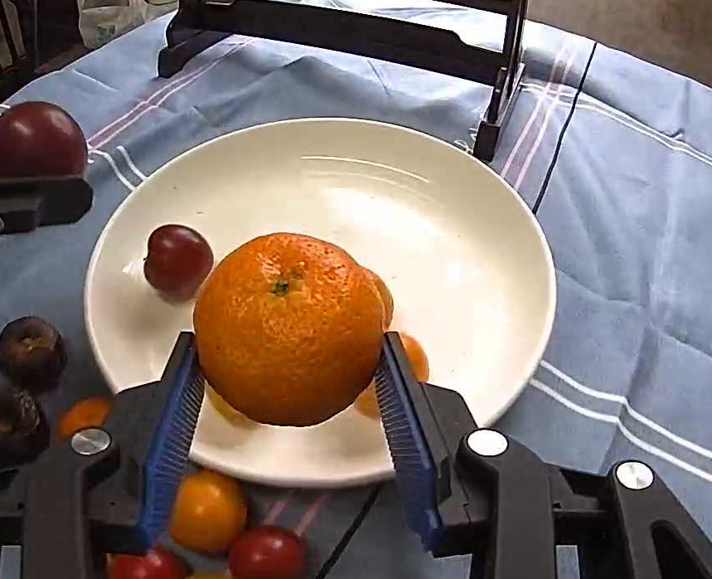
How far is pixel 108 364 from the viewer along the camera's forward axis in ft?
0.715

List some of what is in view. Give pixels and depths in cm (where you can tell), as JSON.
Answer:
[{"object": "plate", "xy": [454, 216], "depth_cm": 32.0}, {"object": "black cable", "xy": [322, 573]}, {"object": "large orange", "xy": [288, 328], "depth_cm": 10.2}]

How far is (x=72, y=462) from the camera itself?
0.067 meters

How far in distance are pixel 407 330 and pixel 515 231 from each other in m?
0.088

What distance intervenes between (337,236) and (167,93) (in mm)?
256

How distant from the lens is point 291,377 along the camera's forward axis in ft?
0.335

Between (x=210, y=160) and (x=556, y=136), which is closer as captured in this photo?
(x=210, y=160)

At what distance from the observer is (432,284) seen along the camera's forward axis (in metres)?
0.292

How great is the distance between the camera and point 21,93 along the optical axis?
17.17 inches

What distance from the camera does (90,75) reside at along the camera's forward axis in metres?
0.456

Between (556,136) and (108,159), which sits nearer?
(108,159)

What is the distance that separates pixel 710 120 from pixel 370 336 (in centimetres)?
53.7

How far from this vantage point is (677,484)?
214mm

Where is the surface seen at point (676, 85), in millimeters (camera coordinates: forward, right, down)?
(478, 387, -218)

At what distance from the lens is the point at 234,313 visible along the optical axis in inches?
4.09

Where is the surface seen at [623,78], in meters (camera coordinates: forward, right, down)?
(0.479, 0.308, -0.220)

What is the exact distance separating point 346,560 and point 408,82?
41.5cm

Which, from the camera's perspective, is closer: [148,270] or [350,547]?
[350,547]
